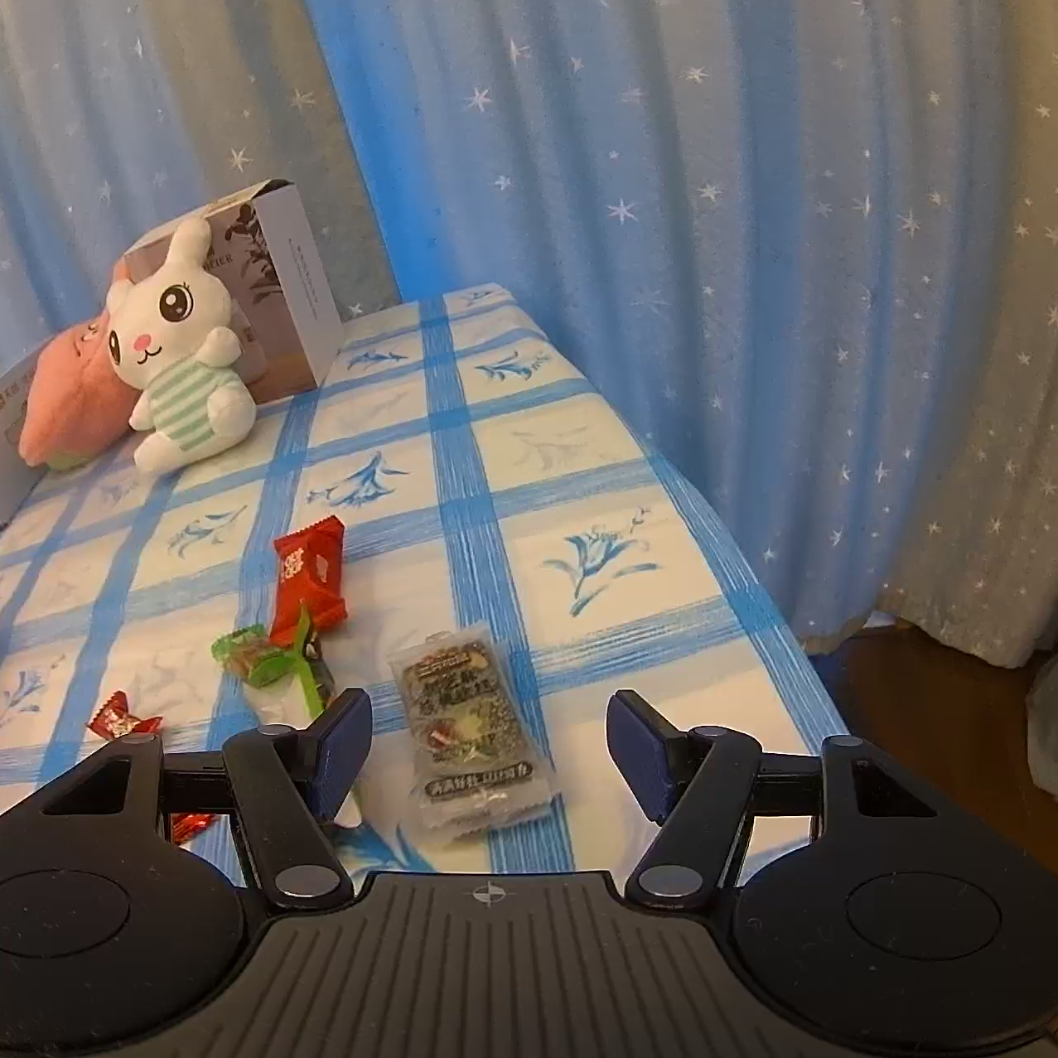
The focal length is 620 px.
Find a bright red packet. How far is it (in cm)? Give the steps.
Position in the image: (312, 551)
Endpoints: (277, 581), (340, 581)
Size in pixels = 340 − 277 = 63 px
Actual size ≈ 3.1 cm
Depth = focal length × actual size ÷ size in pixels = 620 × 3.1 ÷ 63 = 30.5 cm
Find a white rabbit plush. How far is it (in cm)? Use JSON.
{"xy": [174, 349], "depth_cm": 41.0}
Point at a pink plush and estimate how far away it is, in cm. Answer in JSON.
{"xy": [82, 405], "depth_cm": 49.5}
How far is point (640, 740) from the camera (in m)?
0.10
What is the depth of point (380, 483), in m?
0.38
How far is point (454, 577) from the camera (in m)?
0.30
